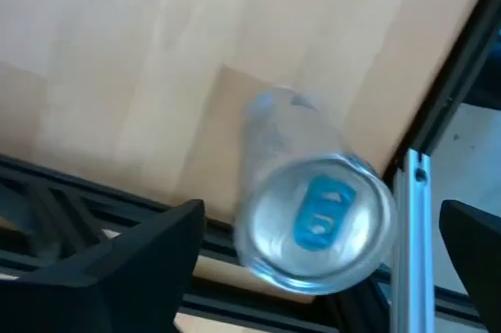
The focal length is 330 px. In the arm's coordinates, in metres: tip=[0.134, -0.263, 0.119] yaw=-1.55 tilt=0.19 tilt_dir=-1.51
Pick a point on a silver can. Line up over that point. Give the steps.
Silver can: at (315, 227)
Going straight down, the gripper lands at: (320, 212)
Error right in the image: about -0.001 m
Error up in the image: about -0.005 m
Image right, in the arm's axes = (cos(yaw), sin(yaw)) = (cos(-1.55), sin(-1.55)) = (0.021, -1.000)
Image up, in the arm's axes = (-sin(yaw), cos(yaw)) = (1.000, 0.021)
Move = error right * image right + error up * image up = -0.001 * (0.021, -1.000) + (-0.005) * (1.000, 0.021) = (-0.005, 0.001) m
New position = tip + move = (0.134, -0.263) + (-0.005, 0.001) = (0.129, -0.262) m
Length of the move = sqrt((-0.005)^2 + 0.001^2) = 0.005 m
Lined up before the move (within 0.02 m)? 0.005 < 0.02, so yes
